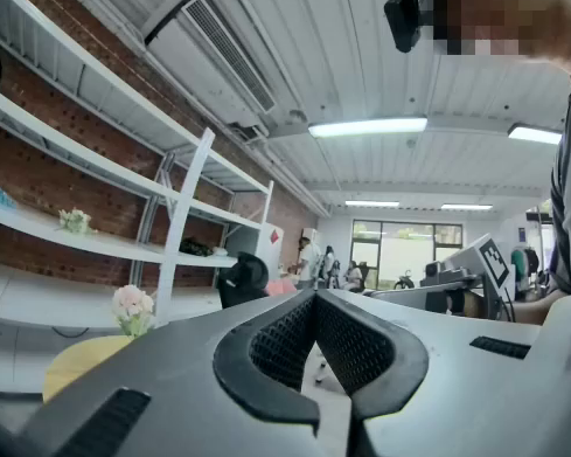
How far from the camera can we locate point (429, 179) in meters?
2.664

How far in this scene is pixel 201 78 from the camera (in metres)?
1.260

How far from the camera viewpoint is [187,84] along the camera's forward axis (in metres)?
1.335

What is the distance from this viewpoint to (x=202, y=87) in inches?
53.59

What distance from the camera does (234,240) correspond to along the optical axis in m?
2.219

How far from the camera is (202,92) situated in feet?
4.724

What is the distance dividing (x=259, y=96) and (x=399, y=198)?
3.884 meters

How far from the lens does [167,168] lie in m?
1.517

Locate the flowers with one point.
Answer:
(133, 304)

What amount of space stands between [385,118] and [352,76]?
54.0 cm

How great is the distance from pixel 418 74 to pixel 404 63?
18.4 cm

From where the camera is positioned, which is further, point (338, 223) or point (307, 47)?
point (338, 223)

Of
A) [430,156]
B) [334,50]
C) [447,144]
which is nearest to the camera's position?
[334,50]

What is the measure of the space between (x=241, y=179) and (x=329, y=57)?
1.484 m

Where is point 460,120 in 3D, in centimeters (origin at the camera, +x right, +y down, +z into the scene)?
(188.9, -112.3, 113.9)

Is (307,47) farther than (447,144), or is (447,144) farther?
(447,144)

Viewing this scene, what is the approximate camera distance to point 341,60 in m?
1.100

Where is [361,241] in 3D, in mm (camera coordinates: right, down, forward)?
(2396, 451, 5306)
